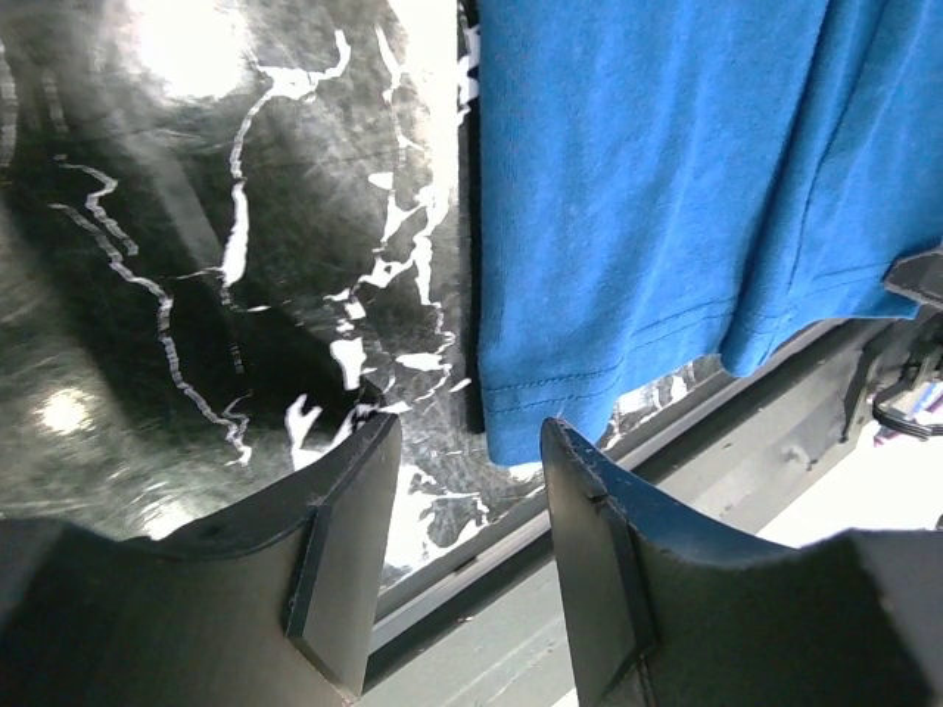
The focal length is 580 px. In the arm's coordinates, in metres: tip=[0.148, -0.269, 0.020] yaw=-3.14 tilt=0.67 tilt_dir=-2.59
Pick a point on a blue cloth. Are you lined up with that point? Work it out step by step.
Blue cloth: at (712, 173)
Going straight down, the gripper lands at: (439, 407)
Gap right in the picture: about 0.090 m
Gap up in the picture: about 0.055 m
Picture right, in the arm's axes = (cos(yaw), sin(yaw)) = (cos(-3.14), sin(-3.14)) = (-1.000, -0.002)
Picture up, in the arm's axes = (-sin(yaw), cos(yaw)) = (0.002, -1.000)
Move = gap right * picture right + gap up * picture up = 0.090 * (-1.000, -0.002) + 0.055 * (0.002, -1.000) = (-0.090, -0.055) m
Goal = tip + move = (0.148, -0.269) + (-0.090, -0.055) = (0.058, -0.324) m
Length of the move = sqrt((-0.090)^2 + (-0.055)^2) = 0.105 m
Lined up (within 0.02 m)? 0.105 >= 0.02, so no
